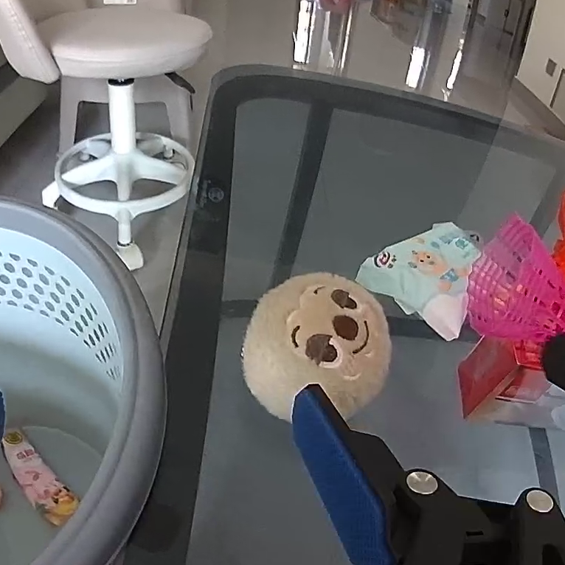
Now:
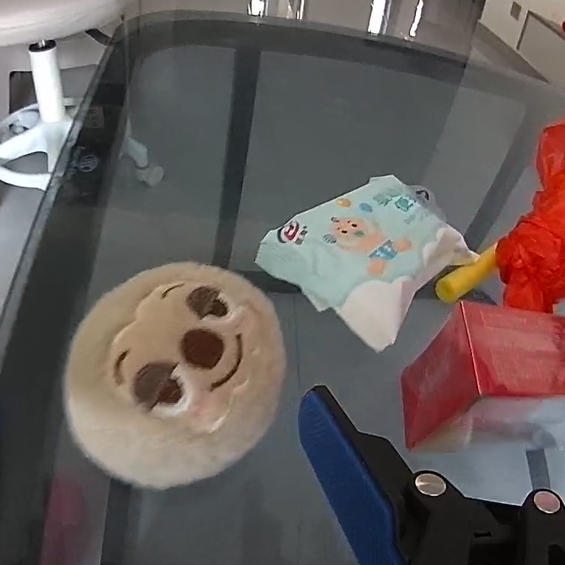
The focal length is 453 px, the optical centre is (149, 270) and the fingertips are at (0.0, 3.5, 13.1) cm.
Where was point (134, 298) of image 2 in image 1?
[295, 293]
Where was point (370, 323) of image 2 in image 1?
[441, 323]
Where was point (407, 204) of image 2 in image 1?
[463, 244]
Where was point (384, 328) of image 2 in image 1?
[451, 327]
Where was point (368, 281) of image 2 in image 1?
[439, 295]
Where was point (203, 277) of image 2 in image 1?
[337, 283]
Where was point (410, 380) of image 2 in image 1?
[465, 369]
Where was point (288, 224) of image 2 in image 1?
[382, 253]
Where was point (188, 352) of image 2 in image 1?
[337, 329]
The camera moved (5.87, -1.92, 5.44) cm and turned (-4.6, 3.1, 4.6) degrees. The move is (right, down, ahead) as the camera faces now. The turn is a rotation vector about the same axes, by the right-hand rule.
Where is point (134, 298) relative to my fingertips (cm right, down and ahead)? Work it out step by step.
Same point in image 1: (295, 293)
Lens distortion: small
Corrected for the turn = (295, 293) rotated by (4.6, -3.1, -4.6) degrees = (268, 246)
Disparity in x = 268 - 134 = 134 px
Pixels from centre = 268 - 149 = 119 px
Depth = (focal length · move right - pixels from centre · move ahead) / disparity = (453 · 5.87 - 119 · 5.44) / 134 = (2659.11 - 647.36) / 134 = 2011.75 / 134 = 15.0 cm
Right of the camera = (x - centre x) · depth / focal length = (134 - 149) · 15.0 / 453 = -0.5 cm
Down from the camera = (y - centre y) · depth / focal length = (298 - 270) · 15.0 / 453 = 0.9 cm
Offset = (right, down, depth) - fingertips = (-0.5, 0.9, 15.0) - (0.0, 3.5, 13.1) = (-0.5, -2.6, 1.9) cm
Is that point where the fingertips would close? no
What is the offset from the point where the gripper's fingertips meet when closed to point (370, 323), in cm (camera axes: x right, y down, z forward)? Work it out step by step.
Same point in image 1: (441, 323)
Lens distortion: significant, but it mostly cancels in the depth
Corrected for the turn = (441, 323) rotated by (4.6, -3.1, -4.6) degrees = (408, 264)
Disparity in y = 264 - 323 = -59 px
Pixels from centre = 264 - 270 = -6 px
Depth = (focal length · move down - pixels from centre · move ahead) / disparity = (453 · (-1.92) - (-6) · 5.44) / (-59) = (-869.76 - (-32.64)) / (-59) = -837.12 / (-59) = 14.2 cm
Right of the camera ≈ 7.6 cm
Down from the camera ≈ 1.8 cm
Offset = (right, down, depth) - fingertips = (7.6, 1.8, 14.2) - (0.0, 3.5, 13.1) = (7.6, -1.7, 1.1) cm
Is that point where the fingertips would close? no
